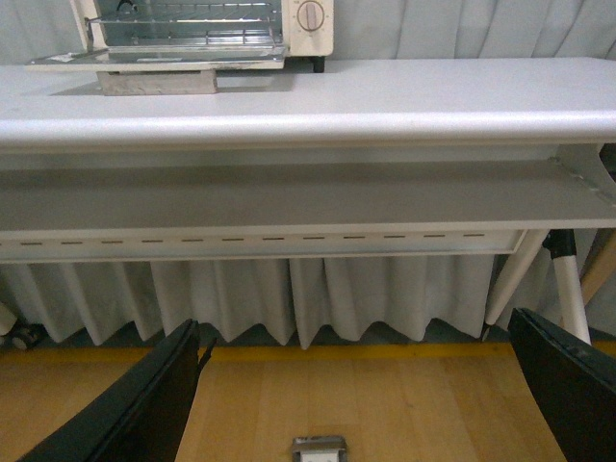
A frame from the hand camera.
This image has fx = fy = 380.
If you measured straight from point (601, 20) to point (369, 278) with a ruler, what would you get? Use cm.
66.9 centimetres
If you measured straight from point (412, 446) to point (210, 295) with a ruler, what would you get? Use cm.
56.7 centimetres
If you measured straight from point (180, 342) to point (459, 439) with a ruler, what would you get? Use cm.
88.9 centimetres
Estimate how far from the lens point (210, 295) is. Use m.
0.950 metres
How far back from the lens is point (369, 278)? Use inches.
36.5 inches
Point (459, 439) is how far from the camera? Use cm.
79.9 centimetres
